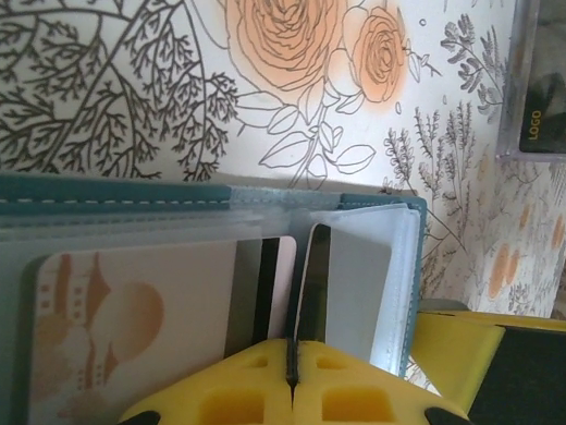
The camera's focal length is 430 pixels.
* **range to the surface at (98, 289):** 64 mm.
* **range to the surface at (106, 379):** 67 mm.
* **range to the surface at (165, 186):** 77 mm.
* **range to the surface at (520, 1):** 205 mm.
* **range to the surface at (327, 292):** 109 mm.
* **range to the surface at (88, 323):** 64 mm.
